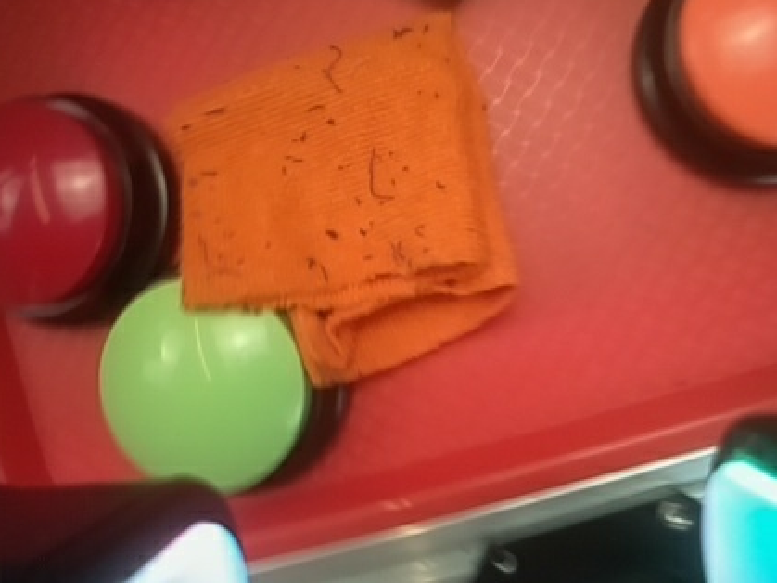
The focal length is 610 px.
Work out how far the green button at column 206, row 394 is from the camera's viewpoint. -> 0.19 m
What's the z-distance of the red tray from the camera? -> 0.22 m
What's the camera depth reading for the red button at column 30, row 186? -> 0.19 m
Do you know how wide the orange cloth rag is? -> 0.10 m
